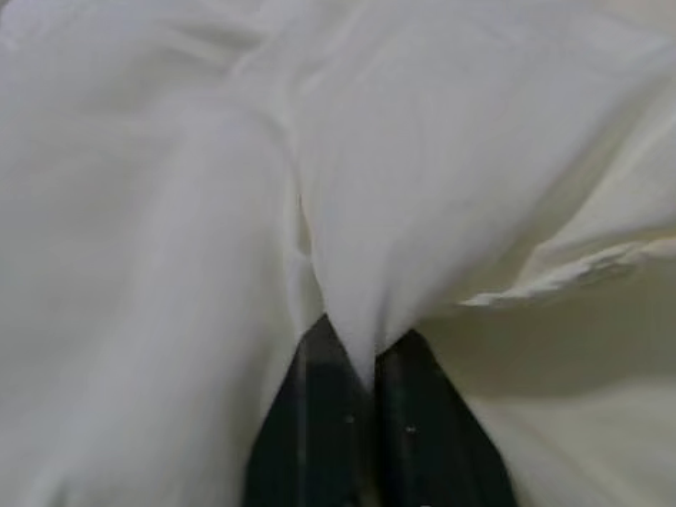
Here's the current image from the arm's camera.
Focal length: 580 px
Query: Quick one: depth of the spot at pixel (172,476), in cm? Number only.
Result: 7.6
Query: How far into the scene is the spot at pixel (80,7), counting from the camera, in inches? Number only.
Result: 9.3
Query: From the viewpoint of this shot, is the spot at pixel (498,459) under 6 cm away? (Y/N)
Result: N
